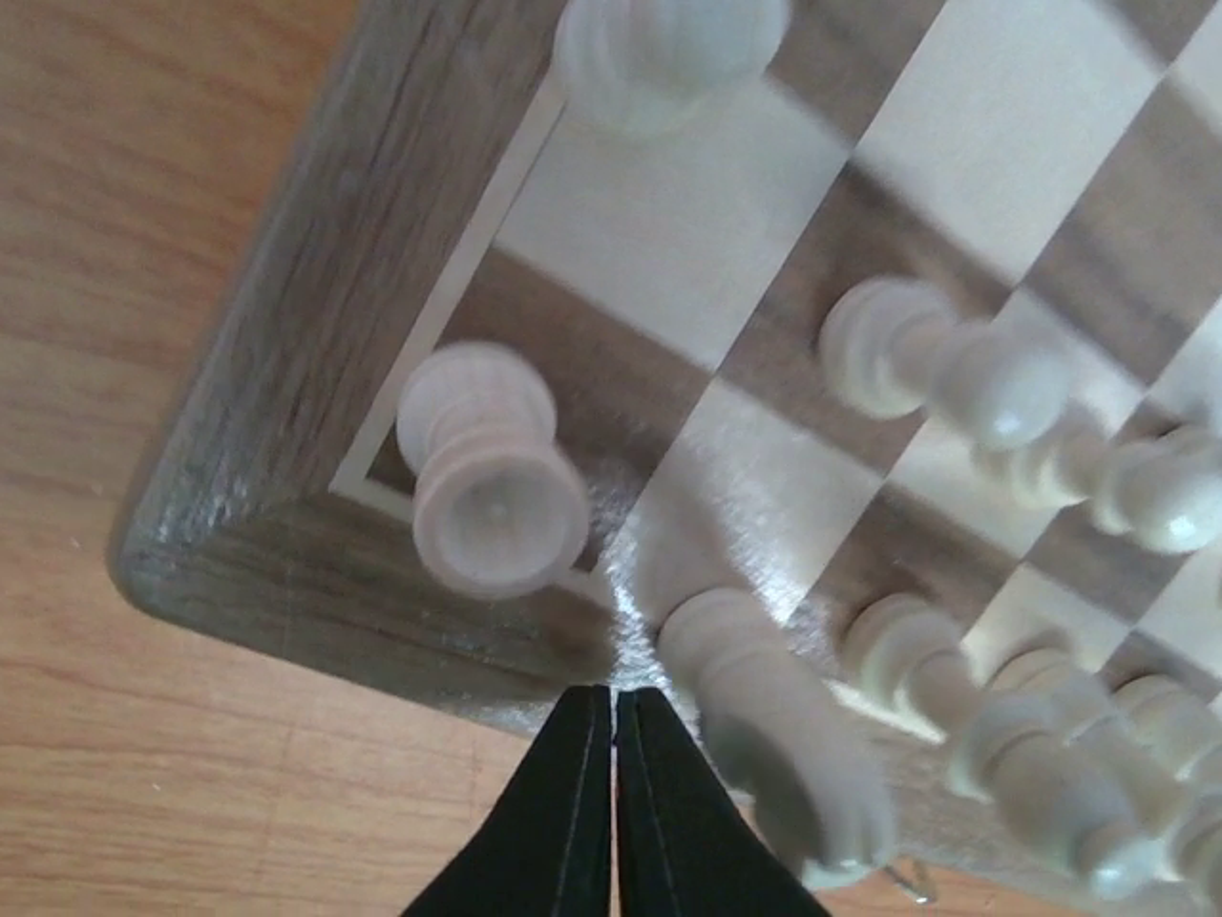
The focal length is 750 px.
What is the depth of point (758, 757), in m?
0.080
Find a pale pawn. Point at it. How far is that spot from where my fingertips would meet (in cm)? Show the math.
Where the fingertips would meet: at (615, 734), depth ≈ 9.5 cm
Pale pawn: at (1058, 803), depth ≈ 7.8 cm
Forward = object depth - fingertip depth = 7.8 - 9.5 = -1.7 cm
Right of the fingertips ≈ 4.7 cm
Down from the fingertips ≈ 0.1 cm
Total distance = √(forward² + right² + down²) = √((-1.7)² + 4.7² + 0.1²) = 5.0 cm
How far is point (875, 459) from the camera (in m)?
0.101
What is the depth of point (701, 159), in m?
0.081
